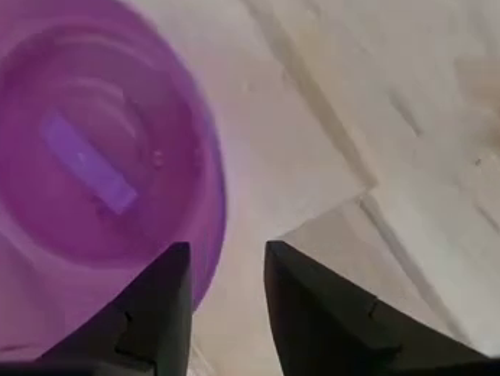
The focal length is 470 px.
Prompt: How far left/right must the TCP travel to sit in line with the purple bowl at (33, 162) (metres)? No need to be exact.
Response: 0.07 m left or so.

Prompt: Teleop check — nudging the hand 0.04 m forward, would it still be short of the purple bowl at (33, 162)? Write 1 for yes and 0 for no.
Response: 1

